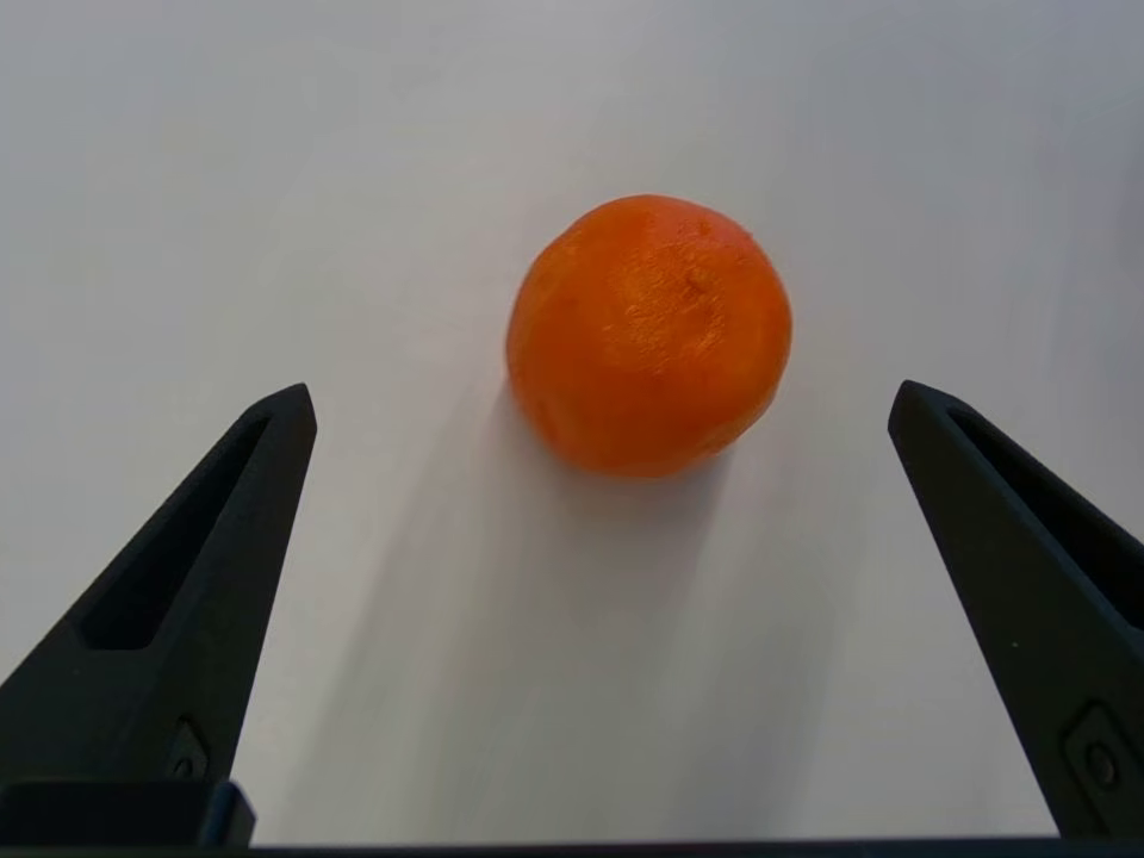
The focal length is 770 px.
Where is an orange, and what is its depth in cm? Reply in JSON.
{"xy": [652, 314], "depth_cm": 17.9}
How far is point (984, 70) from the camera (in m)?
0.300
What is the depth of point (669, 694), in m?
0.226
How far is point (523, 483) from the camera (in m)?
0.235
